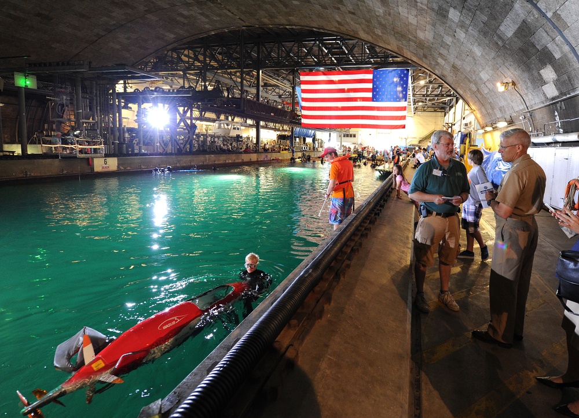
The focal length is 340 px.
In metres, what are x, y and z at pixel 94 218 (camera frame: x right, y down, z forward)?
(-5.41, 0.26, 9.39)

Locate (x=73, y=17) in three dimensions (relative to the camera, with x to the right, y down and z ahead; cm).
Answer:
(-1140, -1013, 1788)

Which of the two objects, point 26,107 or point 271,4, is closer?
point 271,4

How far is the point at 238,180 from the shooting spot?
19188 mm

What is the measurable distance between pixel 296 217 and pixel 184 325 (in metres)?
6.73

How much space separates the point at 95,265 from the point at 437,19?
11.8m

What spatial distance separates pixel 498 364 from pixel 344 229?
2.86 metres

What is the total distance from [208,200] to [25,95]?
23144 mm

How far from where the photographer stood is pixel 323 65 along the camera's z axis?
93.2 feet

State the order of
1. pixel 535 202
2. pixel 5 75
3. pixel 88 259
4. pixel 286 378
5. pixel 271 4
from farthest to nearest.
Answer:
pixel 5 75 → pixel 271 4 → pixel 88 259 → pixel 535 202 → pixel 286 378

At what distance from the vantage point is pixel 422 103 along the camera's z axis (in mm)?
47188

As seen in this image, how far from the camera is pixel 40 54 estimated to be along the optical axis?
2011 centimetres

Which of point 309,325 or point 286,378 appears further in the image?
point 309,325

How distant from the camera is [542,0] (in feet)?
21.2

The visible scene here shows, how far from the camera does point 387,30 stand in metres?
15.2

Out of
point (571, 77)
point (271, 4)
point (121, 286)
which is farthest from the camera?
point (271, 4)

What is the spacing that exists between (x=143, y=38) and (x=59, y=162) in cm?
1017

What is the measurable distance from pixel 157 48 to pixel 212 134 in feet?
43.2

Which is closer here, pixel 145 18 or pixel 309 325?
pixel 309 325

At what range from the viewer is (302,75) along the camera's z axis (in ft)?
56.1

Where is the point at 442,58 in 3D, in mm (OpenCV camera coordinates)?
(6525, -6439, 14445)

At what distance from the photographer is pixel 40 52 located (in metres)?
20.0

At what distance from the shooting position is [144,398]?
3.02 meters
